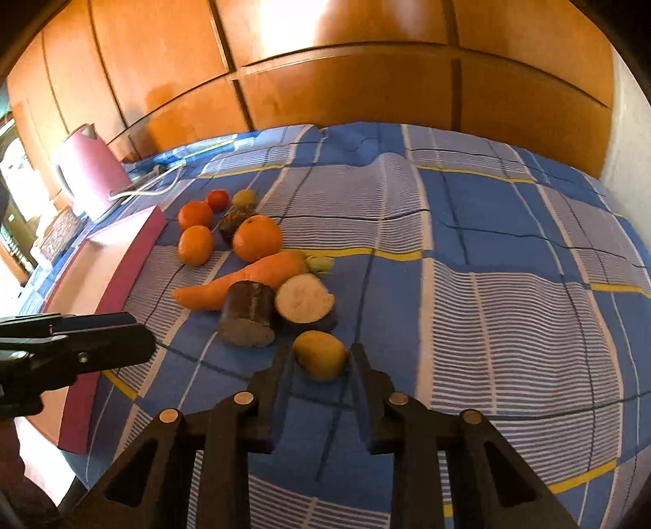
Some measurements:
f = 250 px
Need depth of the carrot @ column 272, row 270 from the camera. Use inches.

6.1

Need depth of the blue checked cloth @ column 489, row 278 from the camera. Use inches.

5.9

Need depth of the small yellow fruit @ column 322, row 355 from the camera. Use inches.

4.5

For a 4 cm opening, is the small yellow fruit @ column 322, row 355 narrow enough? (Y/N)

Y

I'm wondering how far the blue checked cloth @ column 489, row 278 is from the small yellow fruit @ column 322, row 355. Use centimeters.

13.0

